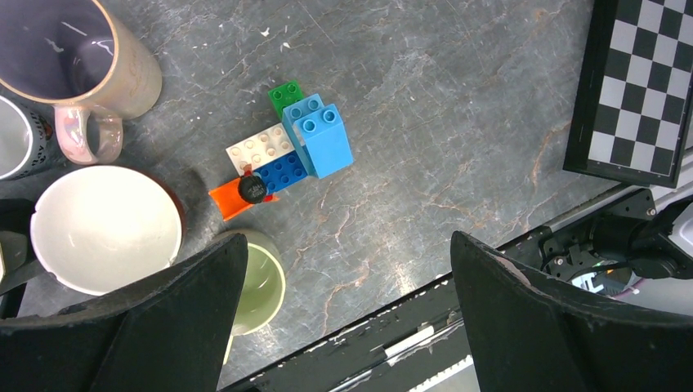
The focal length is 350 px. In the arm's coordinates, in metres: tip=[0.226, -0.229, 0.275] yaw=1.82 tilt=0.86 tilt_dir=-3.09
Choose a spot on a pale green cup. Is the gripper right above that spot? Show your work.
Pale green cup: pixel (261, 301)
Where the gripper would land: (298, 202)
Offset right in the image ≈ -0.043 m
Offset up in the image ≈ -0.096 m
Image right, in the arm's axes = (cos(yaw), sin(yaw)) = (cos(1.82), sin(1.82)) = (-0.247, 0.969)
Image up, in the arm's axes = (-sin(yaw), cos(yaw)) = (-0.969, -0.247)
Move = offset right × image right + offset up × image up = -0.043 × (-0.247, 0.969) + (-0.096) × (-0.969, -0.247) = (0.104, -0.018) m
New position = tip + move = (0.226, -0.229) + (0.104, -0.018) = (0.330, -0.247) m
Distance to move = √(0.104² + (-0.018)²) = 0.106 m
Lined up (within 0.02 m)? 0.106 ≥ 0.02, so no
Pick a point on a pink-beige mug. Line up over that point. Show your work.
Pink-beige mug: pixel (78, 64)
Where the gripper would land: (298, 202)
Offset right in the image ≈ -0.212 m
Offset up in the image ≈ 0.141 m
Image right, in the arm's axes = (cos(yaw), sin(yaw)) = (cos(1.82), sin(1.82)) = (-0.247, 0.969)
Image up, in the arm's axes = (-sin(yaw), cos(yaw)) = (-0.969, -0.247)
Move = offset right × image right + offset up × image up = -0.212 × (-0.247, 0.969) + 0.141 × (-0.969, -0.247) = (-0.084, -0.240) m
New position = tip + move = (0.226, -0.229) + (-0.084, -0.240) = (0.142, -0.469) m
Distance to move = √((-0.084)² + (-0.240)²) = 0.254 m
Lined up before moving (within 0.02 m)? 0.254 ≥ 0.02, so no
